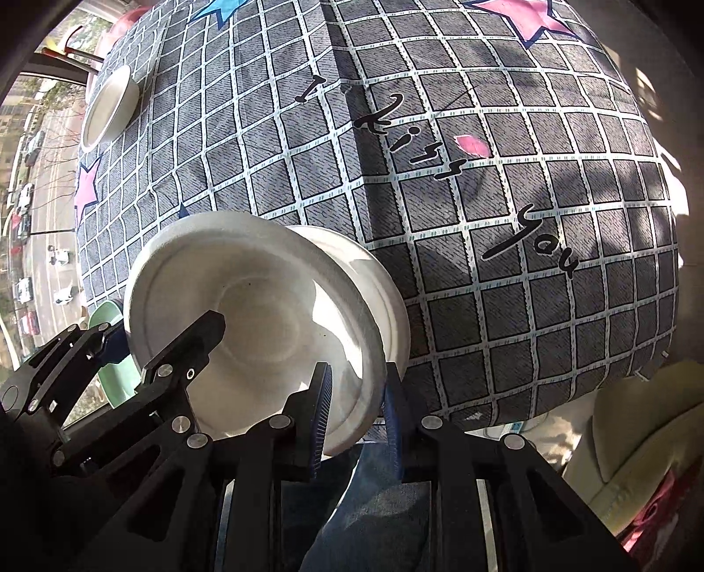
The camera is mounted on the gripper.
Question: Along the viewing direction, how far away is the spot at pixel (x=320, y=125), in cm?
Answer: approx. 17 cm

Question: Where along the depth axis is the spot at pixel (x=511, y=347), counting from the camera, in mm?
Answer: approx. 176 mm

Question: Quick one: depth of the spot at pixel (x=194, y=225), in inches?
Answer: approx. 3 in

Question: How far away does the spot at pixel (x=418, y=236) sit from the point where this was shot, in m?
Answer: approx. 0.18 m

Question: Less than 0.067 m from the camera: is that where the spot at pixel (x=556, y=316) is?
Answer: no

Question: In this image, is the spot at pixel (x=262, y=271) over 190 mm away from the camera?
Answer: no

